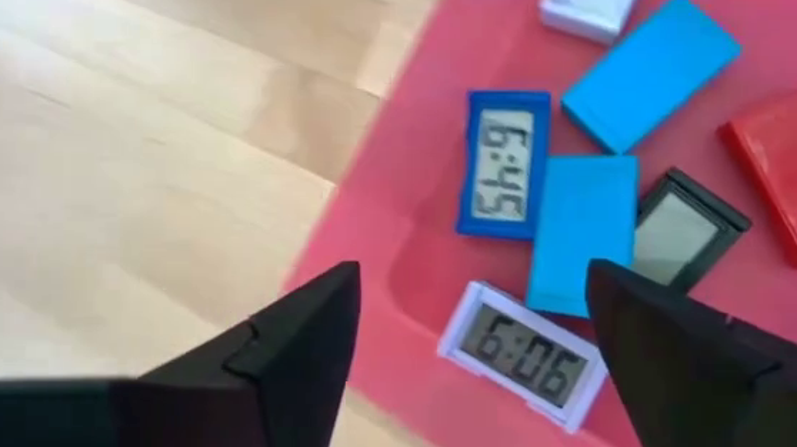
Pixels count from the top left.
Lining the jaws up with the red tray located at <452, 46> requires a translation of 0.3 centimeters to the left and 4.7 centimeters up.
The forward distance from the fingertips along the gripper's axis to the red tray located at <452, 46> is 13.8 centimeters.
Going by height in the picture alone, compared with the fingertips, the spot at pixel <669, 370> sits lower.
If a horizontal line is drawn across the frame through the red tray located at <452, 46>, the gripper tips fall below it.
